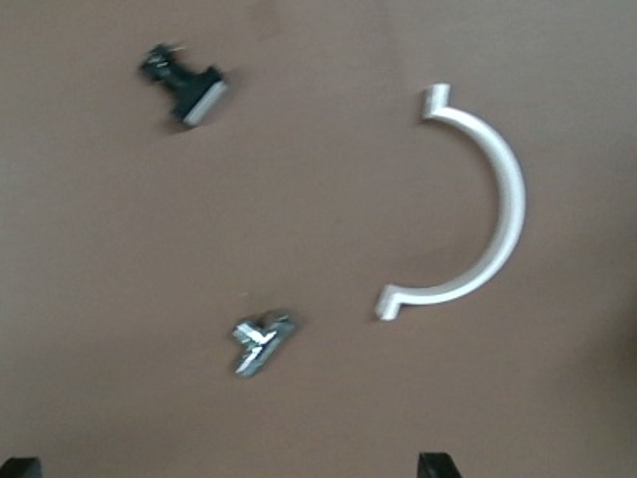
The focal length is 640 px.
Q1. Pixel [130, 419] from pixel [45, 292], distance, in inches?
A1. approx. 5.0 in

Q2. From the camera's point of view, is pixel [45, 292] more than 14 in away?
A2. yes

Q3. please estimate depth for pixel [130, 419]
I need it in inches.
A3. approx. 20.6 in

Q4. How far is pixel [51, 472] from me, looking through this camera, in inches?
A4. approx. 20.5 in

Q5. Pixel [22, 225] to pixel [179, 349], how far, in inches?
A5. approx. 6.4 in

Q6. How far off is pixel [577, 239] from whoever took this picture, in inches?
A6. approx. 21.8 in

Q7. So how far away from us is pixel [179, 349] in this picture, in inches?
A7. approx. 20.6 in

